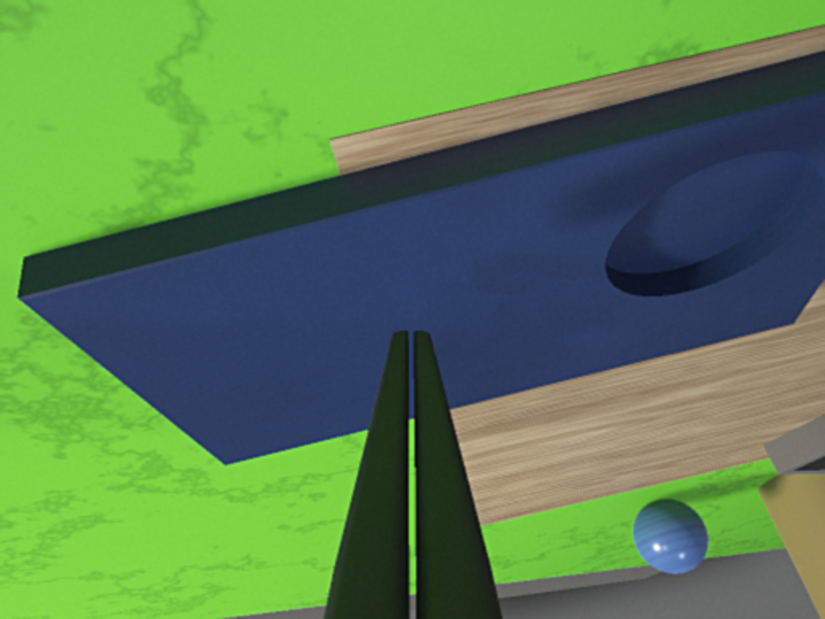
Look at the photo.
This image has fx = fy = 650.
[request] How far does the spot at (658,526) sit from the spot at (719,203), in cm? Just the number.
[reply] 28.4
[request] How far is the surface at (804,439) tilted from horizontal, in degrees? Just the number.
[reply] 90
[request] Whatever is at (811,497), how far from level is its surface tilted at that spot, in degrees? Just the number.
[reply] 90
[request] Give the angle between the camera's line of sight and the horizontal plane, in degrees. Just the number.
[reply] 32
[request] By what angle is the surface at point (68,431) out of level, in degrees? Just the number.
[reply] 0
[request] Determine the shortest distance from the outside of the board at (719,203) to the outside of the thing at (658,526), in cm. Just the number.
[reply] 21.9
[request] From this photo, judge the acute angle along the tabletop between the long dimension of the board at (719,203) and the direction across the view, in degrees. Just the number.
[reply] 9
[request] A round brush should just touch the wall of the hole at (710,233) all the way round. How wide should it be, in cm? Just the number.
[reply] 4.9
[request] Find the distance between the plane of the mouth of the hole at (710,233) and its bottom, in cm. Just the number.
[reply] 0.8
